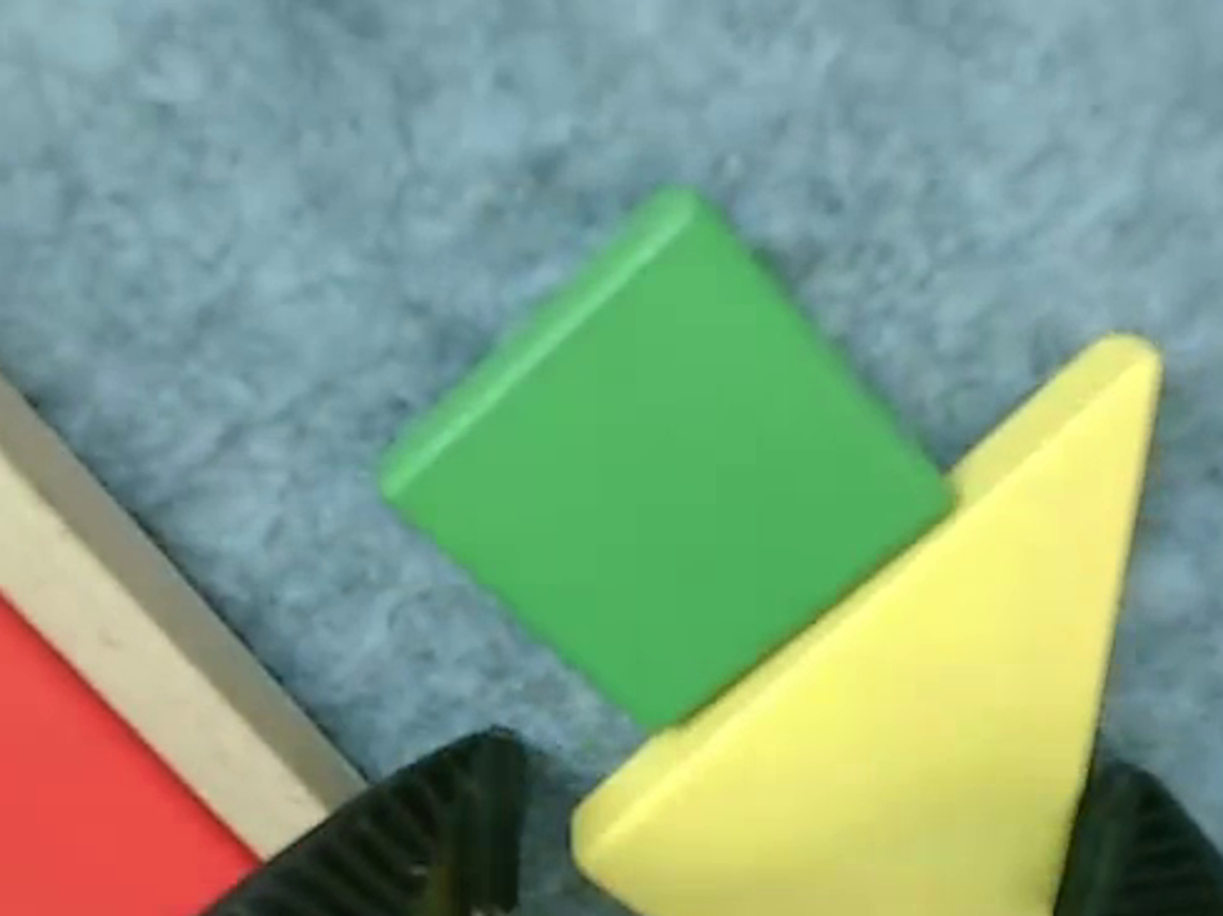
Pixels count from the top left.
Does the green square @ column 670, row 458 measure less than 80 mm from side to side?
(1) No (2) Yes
2
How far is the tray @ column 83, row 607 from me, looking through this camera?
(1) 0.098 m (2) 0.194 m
1
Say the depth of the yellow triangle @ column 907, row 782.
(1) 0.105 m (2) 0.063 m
1
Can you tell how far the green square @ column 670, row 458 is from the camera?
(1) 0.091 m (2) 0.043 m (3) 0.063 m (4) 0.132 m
1
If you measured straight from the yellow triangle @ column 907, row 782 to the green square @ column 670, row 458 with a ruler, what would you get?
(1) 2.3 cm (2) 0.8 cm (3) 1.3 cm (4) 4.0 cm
4
